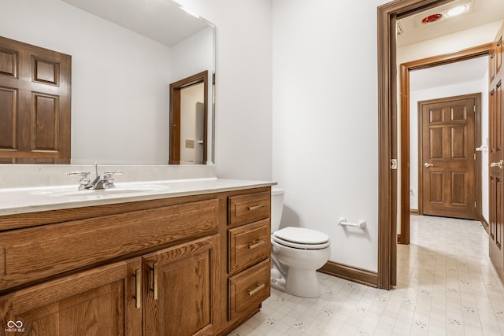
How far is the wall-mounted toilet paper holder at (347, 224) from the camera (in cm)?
194.0
